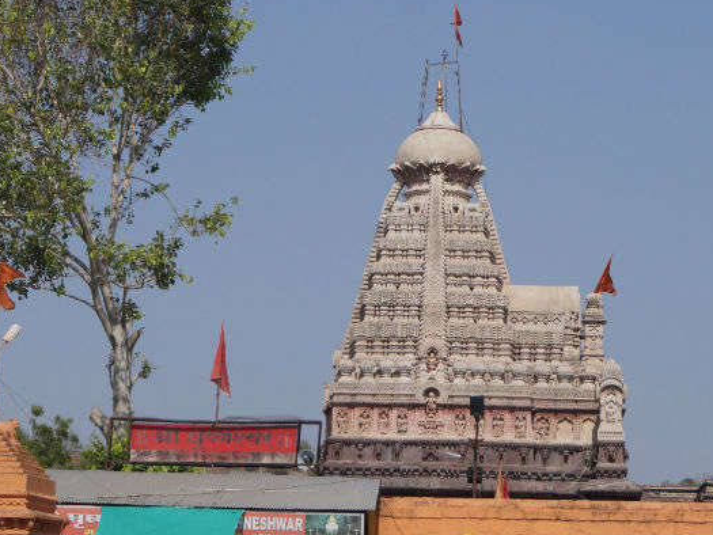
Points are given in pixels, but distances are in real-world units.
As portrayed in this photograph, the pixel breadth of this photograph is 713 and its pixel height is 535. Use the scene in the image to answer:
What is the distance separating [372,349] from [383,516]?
3894 centimetres

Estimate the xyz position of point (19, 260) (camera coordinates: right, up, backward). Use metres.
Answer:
(-7.72, 0.18, -38.89)

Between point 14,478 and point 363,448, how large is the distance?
46.3 m

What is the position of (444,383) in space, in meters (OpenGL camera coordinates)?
(3.69, -4.87, -72.07)

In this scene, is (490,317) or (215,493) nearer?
(215,493)

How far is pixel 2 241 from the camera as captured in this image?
38.8 metres

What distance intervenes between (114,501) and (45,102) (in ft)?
32.2

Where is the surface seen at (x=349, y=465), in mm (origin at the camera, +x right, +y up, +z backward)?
(-261, -7686, -66577)

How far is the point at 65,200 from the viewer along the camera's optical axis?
38.3 meters

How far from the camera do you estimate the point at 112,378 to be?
40.5m

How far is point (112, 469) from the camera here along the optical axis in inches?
1595

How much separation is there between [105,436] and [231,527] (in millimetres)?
11167

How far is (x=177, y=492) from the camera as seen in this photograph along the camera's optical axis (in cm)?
3552

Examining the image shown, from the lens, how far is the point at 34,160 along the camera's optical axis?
38.5 metres

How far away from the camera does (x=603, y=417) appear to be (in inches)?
2829

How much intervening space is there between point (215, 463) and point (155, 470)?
222 centimetres

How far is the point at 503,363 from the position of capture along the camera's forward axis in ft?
241

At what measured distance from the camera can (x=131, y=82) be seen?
38405 millimetres

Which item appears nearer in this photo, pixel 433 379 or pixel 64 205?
pixel 64 205

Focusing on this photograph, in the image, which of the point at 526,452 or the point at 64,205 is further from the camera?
the point at 526,452

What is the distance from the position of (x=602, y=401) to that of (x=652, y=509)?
37.7 metres
